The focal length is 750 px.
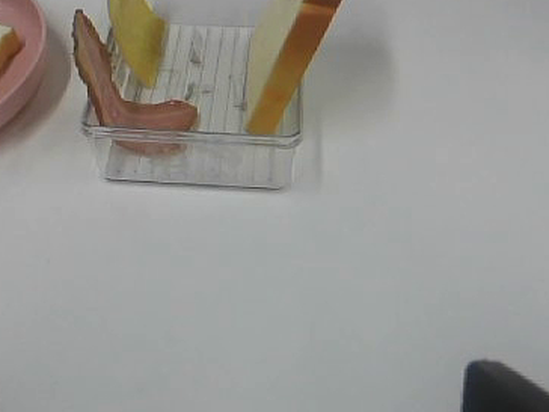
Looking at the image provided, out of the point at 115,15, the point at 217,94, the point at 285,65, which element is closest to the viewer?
the point at 285,65

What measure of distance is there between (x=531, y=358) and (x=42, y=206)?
0.29 metres

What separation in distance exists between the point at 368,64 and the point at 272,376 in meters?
0.27

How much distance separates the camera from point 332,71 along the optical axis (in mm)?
561

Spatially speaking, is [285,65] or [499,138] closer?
[285,65]

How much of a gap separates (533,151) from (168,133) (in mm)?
241

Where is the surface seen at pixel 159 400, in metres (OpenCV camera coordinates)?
(-0.059, 0.099, 0.378)

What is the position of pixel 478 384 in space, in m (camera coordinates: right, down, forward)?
(0.030, 0.026, 0.114)

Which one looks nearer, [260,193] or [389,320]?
[389,320]

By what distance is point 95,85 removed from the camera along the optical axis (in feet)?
1.49

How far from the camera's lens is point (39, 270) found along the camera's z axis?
16.90 inches

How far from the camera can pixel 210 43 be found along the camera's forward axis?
22.75 inches

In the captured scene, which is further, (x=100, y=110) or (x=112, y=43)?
(x=112, y=43)

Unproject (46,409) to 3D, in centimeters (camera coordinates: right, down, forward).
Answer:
(-11.5, 10.3, 37.2)

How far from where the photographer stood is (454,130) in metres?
0.52

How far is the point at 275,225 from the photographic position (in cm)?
46.0

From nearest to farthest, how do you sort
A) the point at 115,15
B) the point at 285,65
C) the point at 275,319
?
the point at 275,319
the point at 285,65
the point at 115,15

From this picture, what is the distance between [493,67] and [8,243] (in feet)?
1.20

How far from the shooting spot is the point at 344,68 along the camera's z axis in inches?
22.20

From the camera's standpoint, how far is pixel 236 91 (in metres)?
0.54

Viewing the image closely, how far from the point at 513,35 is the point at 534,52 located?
0.02 meters

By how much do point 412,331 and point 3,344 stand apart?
0.724 feet

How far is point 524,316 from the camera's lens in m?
0.42
